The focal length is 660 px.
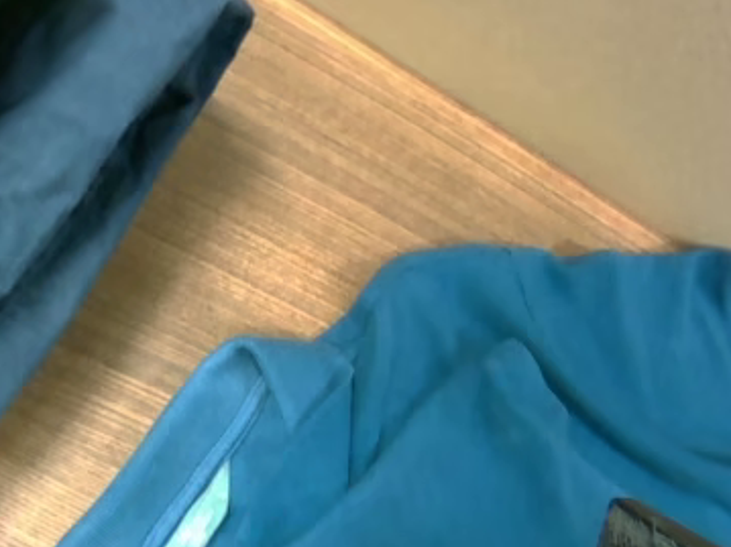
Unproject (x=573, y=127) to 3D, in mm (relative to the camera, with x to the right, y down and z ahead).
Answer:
(118, -85, 404)

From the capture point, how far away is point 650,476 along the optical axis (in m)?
0.38

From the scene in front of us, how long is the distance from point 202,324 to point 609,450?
235 millimetres

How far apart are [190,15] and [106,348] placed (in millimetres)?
150

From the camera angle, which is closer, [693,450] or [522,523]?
[522,523]

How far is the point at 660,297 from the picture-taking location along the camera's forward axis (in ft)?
1.41

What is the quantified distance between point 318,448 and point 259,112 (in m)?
0.18

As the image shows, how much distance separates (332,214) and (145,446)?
158mm

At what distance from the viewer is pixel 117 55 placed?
0.717 feet

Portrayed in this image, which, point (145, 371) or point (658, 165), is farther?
point (658, 165)

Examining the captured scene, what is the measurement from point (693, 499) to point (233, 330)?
27.5 centimetres

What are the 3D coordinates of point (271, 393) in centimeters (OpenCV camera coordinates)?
(-4.3, 5.5, 29.8)

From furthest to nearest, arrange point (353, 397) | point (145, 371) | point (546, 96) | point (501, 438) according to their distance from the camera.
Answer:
point (546, 96) > point (501, 438) > point (353, 397) > point (145, 371)

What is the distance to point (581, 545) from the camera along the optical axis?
1.153 feet

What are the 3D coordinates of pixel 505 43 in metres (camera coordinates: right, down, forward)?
(0.074, -0.123, 0.370)

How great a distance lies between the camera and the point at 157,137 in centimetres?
25.4

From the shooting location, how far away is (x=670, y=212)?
43.5 cm

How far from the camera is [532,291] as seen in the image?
15.34 inches

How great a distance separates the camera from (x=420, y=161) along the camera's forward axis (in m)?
0.40

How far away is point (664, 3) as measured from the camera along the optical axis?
0.32m

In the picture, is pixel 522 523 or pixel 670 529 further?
pixel 522 523

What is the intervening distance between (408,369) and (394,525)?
77mm

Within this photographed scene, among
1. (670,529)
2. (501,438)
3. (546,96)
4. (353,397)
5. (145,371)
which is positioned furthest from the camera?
(546,96)
